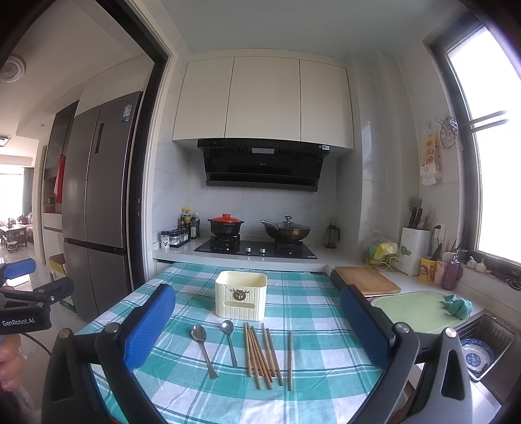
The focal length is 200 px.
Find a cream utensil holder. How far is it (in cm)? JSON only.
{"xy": [239, 292], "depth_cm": 57.5}
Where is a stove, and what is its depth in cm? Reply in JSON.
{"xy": [218, 245], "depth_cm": 130.3}
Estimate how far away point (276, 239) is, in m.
1.300
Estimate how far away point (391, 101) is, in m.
0.882
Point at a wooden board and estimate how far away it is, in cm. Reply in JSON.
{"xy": [368, 280], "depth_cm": 73.6}
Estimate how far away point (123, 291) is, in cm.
106.3
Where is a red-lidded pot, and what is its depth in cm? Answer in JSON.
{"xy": [225, 225], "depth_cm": 129.5}
